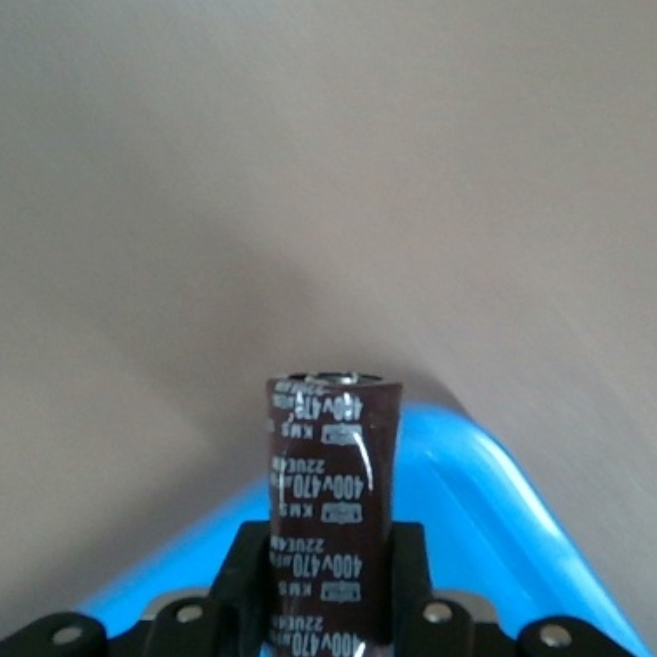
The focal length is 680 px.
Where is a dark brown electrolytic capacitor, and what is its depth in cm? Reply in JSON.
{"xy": [334, 421], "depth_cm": 13.6}
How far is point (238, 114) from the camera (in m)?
0.219
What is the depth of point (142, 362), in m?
0.228
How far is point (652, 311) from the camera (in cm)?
23.0
